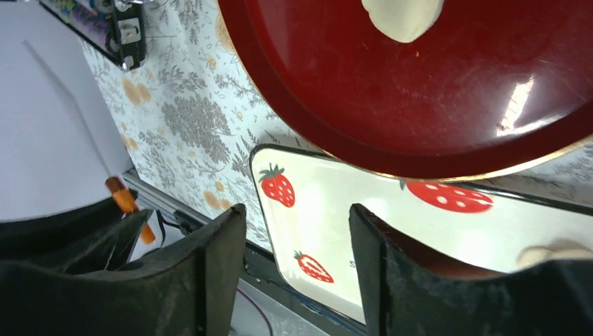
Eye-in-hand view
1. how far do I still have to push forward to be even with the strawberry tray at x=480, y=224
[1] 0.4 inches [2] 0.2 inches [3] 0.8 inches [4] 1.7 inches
[4]
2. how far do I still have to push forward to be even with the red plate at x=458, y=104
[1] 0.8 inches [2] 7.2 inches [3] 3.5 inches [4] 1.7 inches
[3]
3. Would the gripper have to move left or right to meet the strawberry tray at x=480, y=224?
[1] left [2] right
[2]
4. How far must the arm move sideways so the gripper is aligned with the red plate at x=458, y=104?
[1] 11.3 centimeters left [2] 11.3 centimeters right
[2]
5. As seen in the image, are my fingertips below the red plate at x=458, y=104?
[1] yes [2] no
[1]
